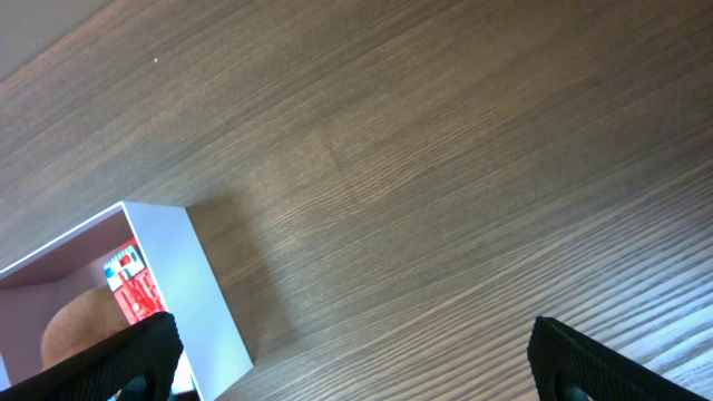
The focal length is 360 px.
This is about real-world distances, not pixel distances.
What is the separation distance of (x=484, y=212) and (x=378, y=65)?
188 millimetres

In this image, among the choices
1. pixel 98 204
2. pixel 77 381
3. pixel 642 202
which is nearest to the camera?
pixel 77 381

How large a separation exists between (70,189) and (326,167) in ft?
1.050

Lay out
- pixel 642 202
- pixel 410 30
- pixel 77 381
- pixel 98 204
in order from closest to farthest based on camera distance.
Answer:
1. pixel 77 381
2. pixel 642 202
3. pixel 410 30
4. pixel 98 204

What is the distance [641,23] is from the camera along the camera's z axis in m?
0.345

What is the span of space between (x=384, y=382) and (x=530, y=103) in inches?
12.22

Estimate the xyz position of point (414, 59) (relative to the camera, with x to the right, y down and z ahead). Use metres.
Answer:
(0.065, -0.147, 0.379)

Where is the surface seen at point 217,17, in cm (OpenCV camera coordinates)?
(-16.0, -21.4, 42.3)

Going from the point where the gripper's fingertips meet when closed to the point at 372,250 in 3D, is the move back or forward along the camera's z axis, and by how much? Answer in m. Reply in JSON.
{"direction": "forward", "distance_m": 0.272}

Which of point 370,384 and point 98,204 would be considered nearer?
point 370,384

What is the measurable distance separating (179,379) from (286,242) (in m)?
0.161

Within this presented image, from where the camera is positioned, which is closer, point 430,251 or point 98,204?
point 430,251

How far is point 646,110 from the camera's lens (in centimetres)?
33.7

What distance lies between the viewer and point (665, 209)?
326 millimetres

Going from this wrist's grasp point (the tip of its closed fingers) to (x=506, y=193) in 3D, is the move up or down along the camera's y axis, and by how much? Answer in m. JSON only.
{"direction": "up", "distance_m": 0.041}

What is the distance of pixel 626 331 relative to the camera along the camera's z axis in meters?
0.322

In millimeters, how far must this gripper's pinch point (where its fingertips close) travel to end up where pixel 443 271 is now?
276

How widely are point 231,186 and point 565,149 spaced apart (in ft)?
1.131

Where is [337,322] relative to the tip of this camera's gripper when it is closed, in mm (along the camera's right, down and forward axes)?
(-16, 90, 271)

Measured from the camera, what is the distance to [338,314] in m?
0.366

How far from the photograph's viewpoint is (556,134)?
1.142ft

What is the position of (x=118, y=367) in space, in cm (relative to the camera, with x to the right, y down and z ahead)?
(-4.7, 3.4, 7.1)

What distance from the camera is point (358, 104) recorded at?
0.384 metres

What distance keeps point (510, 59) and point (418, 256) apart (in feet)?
0.719

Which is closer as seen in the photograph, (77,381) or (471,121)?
(77,381)

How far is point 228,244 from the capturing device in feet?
1.290

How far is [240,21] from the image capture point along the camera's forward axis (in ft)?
1.371
